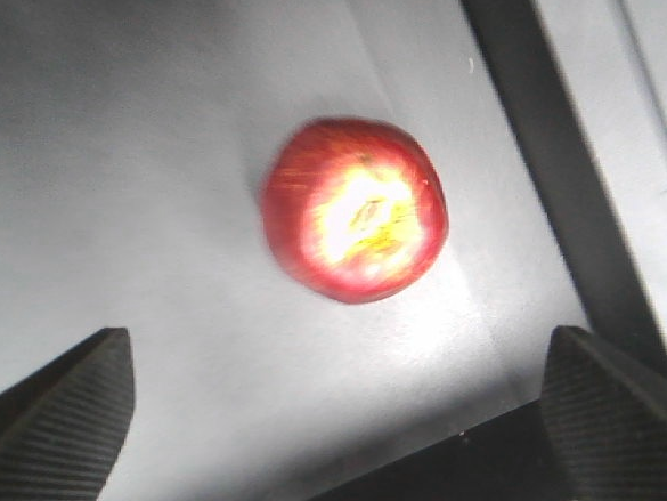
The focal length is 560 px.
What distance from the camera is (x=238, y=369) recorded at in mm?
268

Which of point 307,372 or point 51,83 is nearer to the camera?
point 51,83

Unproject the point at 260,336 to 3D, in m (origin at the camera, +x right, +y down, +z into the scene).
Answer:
(-0.034, 0.040, 0.264)

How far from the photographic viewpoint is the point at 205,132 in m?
0.241

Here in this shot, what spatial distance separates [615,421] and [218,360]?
0.199m

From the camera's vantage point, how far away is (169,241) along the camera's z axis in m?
0.253

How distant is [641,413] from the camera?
89 mm

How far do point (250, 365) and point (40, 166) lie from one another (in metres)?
0.127

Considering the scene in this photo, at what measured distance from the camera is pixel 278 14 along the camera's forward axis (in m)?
0.229

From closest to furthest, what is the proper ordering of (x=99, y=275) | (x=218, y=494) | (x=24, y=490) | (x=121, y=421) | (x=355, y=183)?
(x=24, y=490)
(x=121, y=421)
(x=355, y=183)
(x=99, y=275)
(x=218, y=494)

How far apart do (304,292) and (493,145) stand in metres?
0.106

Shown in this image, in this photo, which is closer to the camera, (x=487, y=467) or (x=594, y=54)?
(x=594, y=54)

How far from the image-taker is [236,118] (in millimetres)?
239

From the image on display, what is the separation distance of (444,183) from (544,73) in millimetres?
61

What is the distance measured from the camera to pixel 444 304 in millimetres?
260

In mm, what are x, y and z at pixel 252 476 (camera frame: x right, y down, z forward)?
(-39, 110, 282)

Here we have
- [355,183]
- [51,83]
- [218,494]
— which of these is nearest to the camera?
[355,183]

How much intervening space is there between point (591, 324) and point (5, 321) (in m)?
0.268

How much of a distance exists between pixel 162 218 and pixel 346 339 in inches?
3.91

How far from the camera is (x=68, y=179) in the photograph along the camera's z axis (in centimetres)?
24.6

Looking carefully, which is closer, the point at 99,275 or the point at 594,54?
the point at 594,54

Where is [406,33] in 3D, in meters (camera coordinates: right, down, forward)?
(0.030, -0.089, 0.230)

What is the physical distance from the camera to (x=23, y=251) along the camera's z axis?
25.3 centimetres
